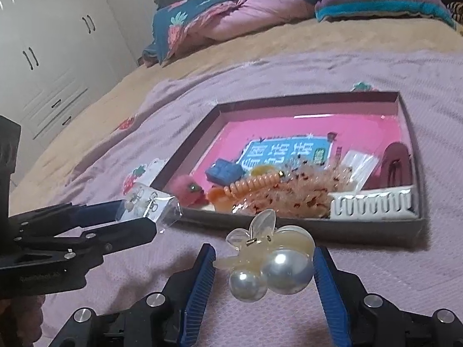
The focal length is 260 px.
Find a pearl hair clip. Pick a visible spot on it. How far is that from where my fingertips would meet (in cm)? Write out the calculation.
Where the fingertips would meet: at (266, 258), depth ~ 12.9 cm
Pearl hair clip: at (274, 259), depth ~ 11.5 cm
Ahead = object depth - fingertip depth = 11.5 - 12.9 = -1.4 cm
Right of the fingertips ~ 0.4 cm
Down from the fingertips ~ -0.4 cm
Straight-line distance = sqrt(ahead**2 + right**2 + down**2) = sqrt((-1.4)**2 + 0.4**2 + (-0.4)**2) = 1.5 cm
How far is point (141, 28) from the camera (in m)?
2.145
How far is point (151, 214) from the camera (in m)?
0.180
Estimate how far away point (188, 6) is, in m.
1.101
